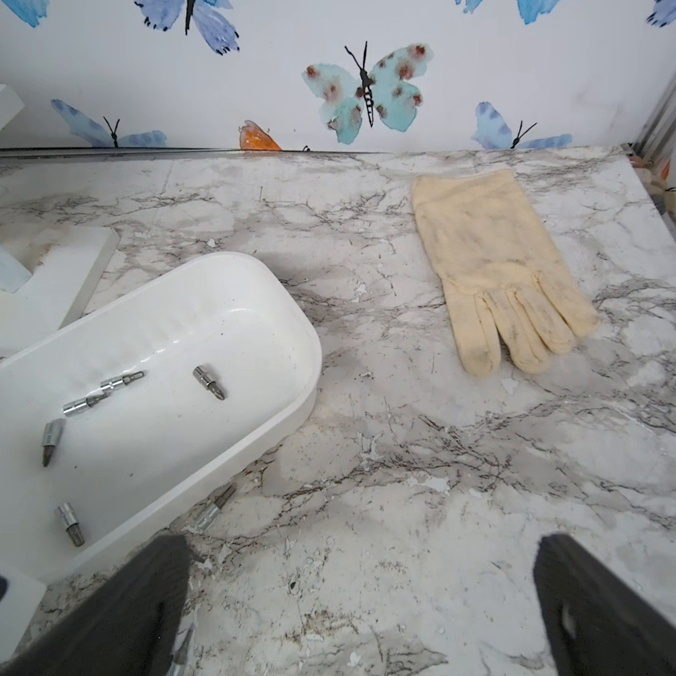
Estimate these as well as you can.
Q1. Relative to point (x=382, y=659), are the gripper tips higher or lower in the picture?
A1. Higher

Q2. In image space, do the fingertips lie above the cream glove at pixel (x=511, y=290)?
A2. No

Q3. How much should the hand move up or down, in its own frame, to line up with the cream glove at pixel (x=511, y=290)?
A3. Down: 3.9cm

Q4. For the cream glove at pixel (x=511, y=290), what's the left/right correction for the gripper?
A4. Right: 15.3cm

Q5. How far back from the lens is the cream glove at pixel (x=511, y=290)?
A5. 37.6cm

